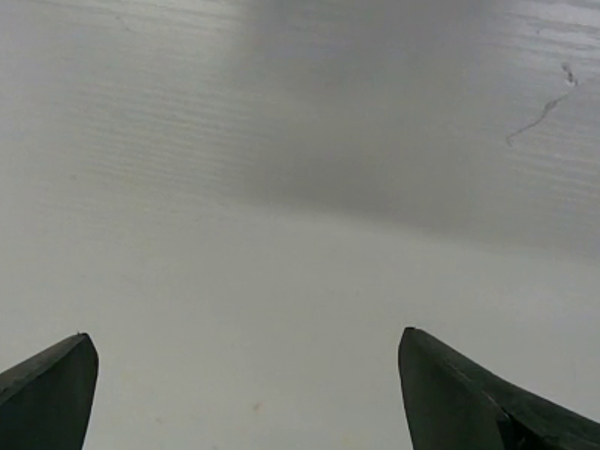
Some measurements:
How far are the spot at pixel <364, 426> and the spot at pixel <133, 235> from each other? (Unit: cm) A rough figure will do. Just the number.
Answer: 16
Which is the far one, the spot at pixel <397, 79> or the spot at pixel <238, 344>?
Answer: spot at pixel <238, 344>
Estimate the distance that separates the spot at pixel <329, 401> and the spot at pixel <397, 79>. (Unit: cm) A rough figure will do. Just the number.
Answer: 18
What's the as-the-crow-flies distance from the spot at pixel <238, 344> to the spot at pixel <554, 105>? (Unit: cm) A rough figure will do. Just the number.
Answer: 17
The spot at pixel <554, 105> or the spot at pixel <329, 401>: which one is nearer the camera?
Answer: spot at pixel <554, 105>
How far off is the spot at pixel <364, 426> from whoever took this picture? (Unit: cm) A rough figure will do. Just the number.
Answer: 31
